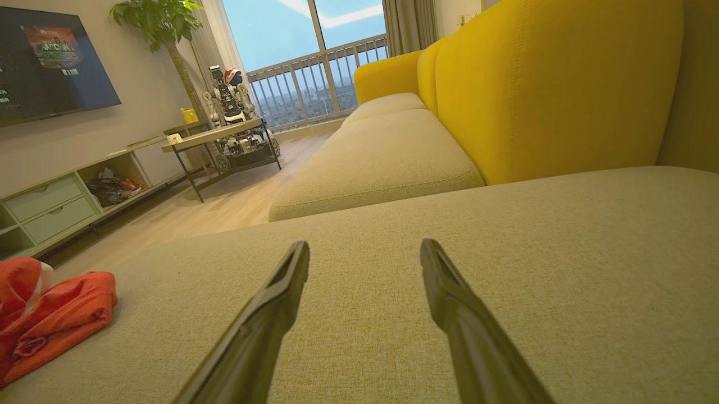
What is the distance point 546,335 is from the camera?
19.5cm

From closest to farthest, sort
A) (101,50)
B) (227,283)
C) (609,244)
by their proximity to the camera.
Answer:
(609,244)
(227,283)
(101,50)

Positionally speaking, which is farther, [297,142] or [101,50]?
[297,142]

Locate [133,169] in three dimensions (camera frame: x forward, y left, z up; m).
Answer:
(2.029, 1.695, 0.232)

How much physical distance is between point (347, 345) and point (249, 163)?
8.469 feet

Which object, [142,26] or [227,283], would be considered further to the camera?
[142,26]

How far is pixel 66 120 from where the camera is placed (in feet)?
5.816

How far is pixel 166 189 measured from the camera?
8.672 feet

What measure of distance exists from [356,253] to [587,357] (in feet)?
0.747

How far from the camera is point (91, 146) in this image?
191.5cm

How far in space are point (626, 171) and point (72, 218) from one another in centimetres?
245.0

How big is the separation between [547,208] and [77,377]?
54.7 centimetres

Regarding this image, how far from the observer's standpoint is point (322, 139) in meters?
2.915

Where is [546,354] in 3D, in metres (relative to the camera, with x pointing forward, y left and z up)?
(0.183, -0.125, -0.104)

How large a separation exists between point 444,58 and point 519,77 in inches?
27.23

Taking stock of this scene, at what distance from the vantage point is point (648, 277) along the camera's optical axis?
0.214 m

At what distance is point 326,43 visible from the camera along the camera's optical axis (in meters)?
2.992

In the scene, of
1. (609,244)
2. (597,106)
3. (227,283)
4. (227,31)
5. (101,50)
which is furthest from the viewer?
(227,31)

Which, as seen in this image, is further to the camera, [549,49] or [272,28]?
[272,28]

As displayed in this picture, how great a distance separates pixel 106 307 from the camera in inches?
12.95

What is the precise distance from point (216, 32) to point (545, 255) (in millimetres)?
3524

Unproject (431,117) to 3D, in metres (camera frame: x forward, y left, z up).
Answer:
(1.140, -0.288, 0.338)

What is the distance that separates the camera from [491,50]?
0.504 m
